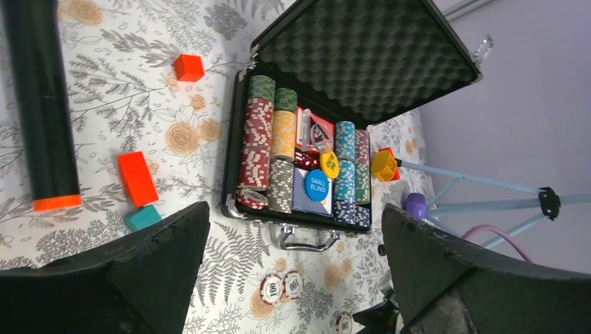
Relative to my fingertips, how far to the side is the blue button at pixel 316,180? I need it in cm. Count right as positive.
+3.3
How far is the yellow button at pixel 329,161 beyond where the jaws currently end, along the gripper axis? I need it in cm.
24.4
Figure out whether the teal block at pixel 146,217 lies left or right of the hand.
left
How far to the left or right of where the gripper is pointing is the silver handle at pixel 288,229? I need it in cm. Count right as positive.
-1.0
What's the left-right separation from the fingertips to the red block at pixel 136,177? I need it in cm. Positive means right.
-16.1
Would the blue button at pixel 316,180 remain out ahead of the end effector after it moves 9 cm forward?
yes
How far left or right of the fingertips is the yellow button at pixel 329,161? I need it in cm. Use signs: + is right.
+5.5
